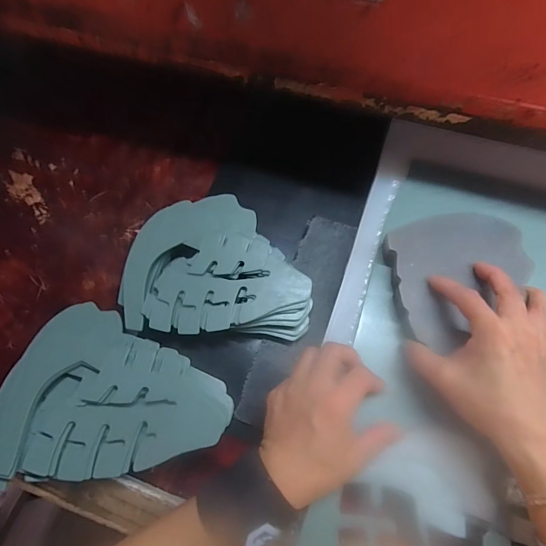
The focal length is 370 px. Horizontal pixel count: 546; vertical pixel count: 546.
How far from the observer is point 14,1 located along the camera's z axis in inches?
16.23

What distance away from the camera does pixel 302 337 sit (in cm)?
37.6

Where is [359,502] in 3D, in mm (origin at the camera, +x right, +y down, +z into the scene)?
(68, 180, 289)

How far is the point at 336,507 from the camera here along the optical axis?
0.946ft

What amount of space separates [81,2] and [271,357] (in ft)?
1.366

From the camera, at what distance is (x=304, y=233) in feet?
1.395

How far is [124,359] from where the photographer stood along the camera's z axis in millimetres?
334

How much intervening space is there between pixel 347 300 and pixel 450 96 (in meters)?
0.208

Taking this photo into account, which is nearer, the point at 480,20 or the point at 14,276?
the point at 480,20

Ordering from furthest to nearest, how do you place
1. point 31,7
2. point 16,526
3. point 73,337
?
point 16,526
point 31,7
point 73,337

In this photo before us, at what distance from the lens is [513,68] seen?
1.009 feet

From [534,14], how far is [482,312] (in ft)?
0.734

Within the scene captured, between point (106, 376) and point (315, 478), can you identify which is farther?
point (106, 376)

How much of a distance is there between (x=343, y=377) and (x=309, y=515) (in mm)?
112

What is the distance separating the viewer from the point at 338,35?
1.075 feet

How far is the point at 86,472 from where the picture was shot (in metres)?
0.299

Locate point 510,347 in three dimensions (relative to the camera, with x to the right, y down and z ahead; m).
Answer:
(0.166, 0.052, 0.257)

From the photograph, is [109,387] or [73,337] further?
[73,337]

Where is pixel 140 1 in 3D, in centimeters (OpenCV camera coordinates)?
(-12.9, -26.4, 35.9)

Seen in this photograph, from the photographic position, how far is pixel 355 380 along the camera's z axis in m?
0.284

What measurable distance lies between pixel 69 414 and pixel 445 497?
0.312 metres

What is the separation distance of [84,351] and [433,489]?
32.0cm

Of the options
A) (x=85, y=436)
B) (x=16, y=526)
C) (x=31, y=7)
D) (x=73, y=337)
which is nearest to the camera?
(x=85, y=436)
